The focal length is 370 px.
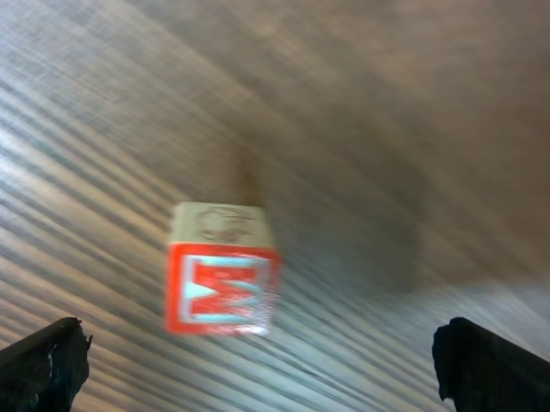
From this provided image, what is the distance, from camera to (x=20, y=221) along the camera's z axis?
0.378 ft

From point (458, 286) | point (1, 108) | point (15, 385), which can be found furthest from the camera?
point (458, 286)

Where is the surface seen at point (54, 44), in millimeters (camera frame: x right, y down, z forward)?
(-61, -44, 100)

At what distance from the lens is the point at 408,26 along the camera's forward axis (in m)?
0.114

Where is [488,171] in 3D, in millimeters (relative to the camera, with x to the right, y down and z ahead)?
(78, -13, 136)

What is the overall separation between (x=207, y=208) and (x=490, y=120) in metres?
0.102

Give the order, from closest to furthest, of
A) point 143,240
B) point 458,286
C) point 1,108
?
1. point 1,108
2. point 143,240
3. point 458,286

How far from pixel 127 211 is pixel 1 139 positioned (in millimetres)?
41

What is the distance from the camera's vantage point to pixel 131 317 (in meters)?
0.134

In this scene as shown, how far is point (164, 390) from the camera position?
0.490ft

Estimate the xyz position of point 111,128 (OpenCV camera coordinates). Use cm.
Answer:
(-4.9, -2.3, 11.0)

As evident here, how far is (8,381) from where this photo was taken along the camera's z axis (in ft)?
0.223

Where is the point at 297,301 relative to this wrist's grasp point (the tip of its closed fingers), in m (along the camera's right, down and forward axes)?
(0.012, 0.003, 0.048)

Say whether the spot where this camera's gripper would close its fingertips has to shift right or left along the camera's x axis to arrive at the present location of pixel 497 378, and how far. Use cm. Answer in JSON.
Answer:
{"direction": "right", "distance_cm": 4.9}

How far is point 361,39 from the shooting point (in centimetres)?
11.3

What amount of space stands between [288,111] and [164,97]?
0.038m

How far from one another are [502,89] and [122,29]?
0.122 metres

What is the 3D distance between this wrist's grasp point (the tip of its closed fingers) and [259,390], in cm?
7.7

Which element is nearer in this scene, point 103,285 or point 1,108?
point 1,108

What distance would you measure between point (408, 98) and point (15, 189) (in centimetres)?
12.7

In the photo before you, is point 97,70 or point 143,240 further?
point 143,240

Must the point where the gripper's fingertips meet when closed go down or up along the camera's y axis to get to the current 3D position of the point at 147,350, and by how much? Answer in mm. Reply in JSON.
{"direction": "down", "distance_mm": 22}

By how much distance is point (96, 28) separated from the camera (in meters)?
0.100

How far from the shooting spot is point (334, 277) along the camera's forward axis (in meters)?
0.142

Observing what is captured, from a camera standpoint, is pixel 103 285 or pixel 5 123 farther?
pixel 103 285

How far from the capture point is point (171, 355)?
14.3 cm

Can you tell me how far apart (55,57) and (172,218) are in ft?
0.187
